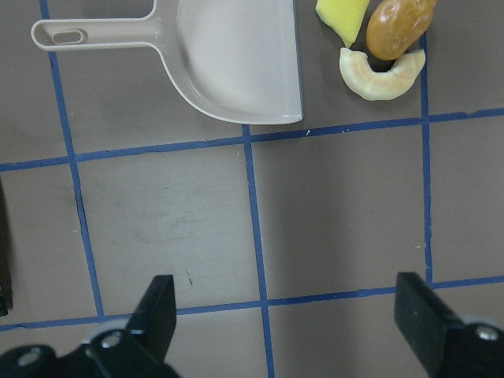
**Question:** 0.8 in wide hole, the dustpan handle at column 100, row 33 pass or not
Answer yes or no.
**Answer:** No

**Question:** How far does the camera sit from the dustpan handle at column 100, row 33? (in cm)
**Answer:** 40.1 cm

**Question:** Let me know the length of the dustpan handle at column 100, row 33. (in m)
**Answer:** 0.137 m

